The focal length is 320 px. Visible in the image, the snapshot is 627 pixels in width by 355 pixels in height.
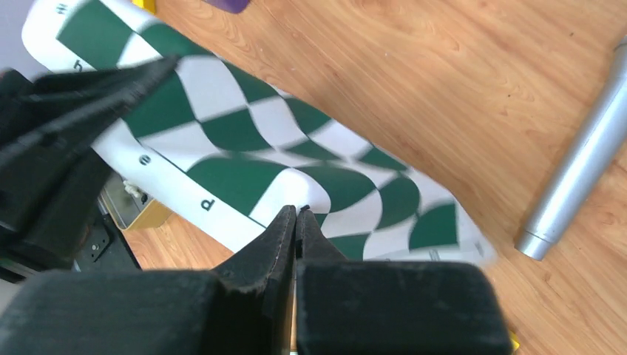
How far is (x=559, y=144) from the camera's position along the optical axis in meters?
0.31

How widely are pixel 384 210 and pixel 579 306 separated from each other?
0.799 ft

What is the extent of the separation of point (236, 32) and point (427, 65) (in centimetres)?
28.5

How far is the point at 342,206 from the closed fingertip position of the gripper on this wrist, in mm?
43

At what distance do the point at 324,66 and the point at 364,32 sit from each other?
0.06 metres

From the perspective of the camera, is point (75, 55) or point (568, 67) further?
point (568, 67)

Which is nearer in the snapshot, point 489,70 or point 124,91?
point 124,91

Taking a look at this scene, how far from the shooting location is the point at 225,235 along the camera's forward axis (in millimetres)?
160

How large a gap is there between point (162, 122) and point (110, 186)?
459 millimetres

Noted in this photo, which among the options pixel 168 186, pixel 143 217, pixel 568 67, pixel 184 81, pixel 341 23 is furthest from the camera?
pixel 143 217

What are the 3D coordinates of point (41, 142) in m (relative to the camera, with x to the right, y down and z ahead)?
(-0.119, -0.015, 0.139)

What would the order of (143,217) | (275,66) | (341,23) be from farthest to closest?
(143,217)
(275,66)
(341,23)

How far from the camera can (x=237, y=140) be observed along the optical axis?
7.55 inches

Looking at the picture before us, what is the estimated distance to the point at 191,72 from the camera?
0.621 ft

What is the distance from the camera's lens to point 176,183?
164 millimetres

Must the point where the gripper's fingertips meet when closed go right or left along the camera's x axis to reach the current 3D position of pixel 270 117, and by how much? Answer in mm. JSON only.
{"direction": "left", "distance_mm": 20}

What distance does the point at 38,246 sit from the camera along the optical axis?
13.8 cm

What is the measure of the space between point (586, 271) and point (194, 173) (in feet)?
1.17

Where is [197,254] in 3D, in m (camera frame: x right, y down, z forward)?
(-0.173, 0.119, 0.482)

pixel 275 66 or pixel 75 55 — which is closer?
pixel 75 55

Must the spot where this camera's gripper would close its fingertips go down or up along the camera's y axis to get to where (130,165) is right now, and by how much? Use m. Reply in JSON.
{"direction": "up", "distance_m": 0.023}

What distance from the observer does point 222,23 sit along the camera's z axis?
1.608 ft

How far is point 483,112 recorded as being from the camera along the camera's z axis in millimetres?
338

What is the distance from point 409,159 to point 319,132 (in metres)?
0.18

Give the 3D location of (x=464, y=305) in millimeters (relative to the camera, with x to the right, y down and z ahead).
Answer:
(15, 13, 31)

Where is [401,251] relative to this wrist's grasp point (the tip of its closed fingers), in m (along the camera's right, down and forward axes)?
(0.067, 0.033, 0.063)

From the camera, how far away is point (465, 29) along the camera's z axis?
13.78 inches
